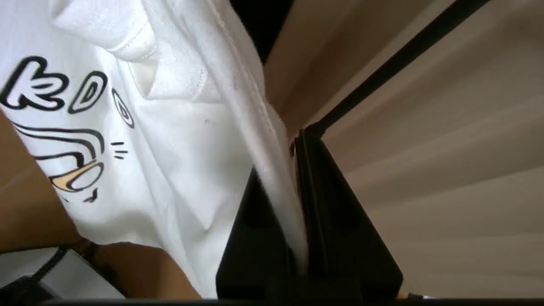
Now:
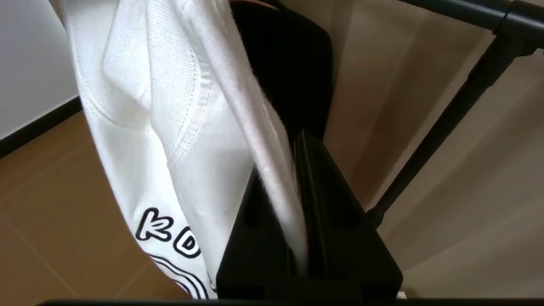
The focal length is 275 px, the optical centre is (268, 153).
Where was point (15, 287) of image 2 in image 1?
out of view
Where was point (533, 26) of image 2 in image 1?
out of view
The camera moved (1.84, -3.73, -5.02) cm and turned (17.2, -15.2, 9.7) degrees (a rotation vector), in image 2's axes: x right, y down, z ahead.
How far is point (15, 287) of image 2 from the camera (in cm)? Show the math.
Same point in image 1: out of view, so can't triangulate
Depth: about 106.4 cm
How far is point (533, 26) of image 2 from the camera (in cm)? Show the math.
Same point in image 1: out of view, so can't triangulate
Depth: about 20.6 cm
